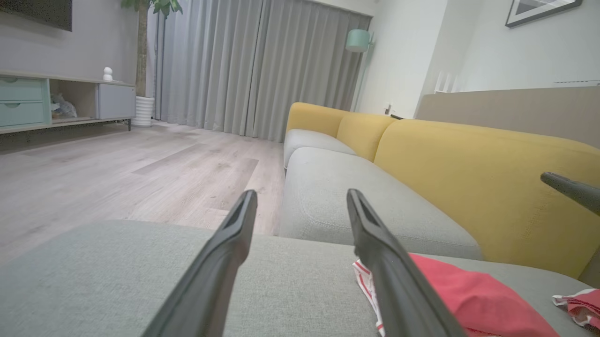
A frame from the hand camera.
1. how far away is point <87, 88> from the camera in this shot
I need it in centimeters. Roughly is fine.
190 cm.
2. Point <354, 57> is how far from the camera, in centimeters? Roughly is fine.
341 cm.
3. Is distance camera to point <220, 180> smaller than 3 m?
Yes.
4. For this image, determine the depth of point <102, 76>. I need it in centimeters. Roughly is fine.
234 cm.
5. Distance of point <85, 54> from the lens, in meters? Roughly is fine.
2.08 m.
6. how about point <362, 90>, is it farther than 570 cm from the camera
No.
